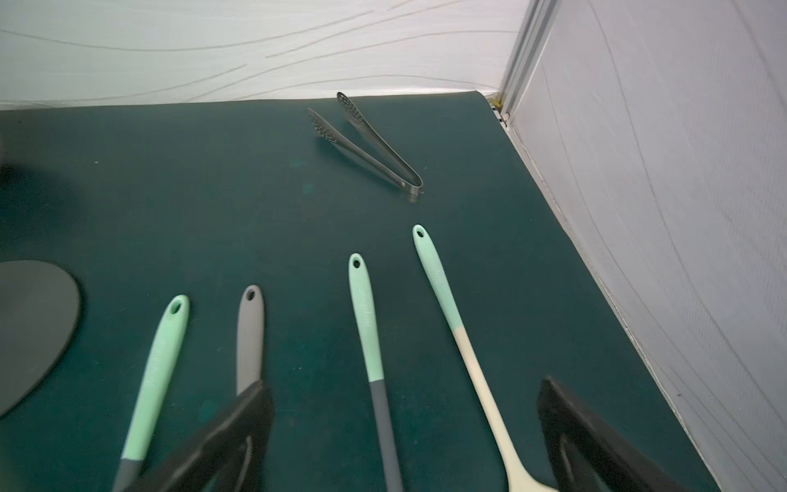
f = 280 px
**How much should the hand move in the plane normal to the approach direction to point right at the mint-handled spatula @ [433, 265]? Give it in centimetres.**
3.1 cm to the right, then 6.5 cm down

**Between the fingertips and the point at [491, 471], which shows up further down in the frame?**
the point at [491, 471]

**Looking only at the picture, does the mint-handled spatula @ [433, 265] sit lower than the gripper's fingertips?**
no

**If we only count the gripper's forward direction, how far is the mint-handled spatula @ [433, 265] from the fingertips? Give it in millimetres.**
188 mm

